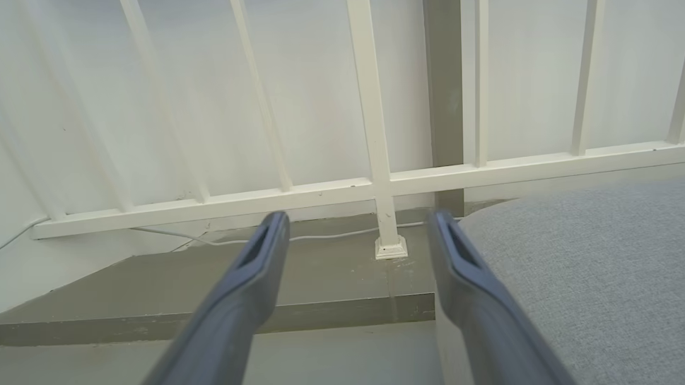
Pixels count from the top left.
I'd like the distance from the camera to the spot at (x=650, y=379). (in cm)

19.6 cm.

What's the range from the camera to the spot at (x=198, y=56)? (in cm)

86.0 cm.

Say which is nearer to the lens: the spot at (x=292, y=308) or the spot at (x=532, y=150).

The spot at (x=292, y=308).

Can you tell how far the spot at (x=611, y=370) is from the camera? (in cm)

21.0 cm.

From the camera's point of view, is the spot at (x=484, y=347) or the spot at (x=321, y=314) farther away?

The spot at (x=321, y=314).

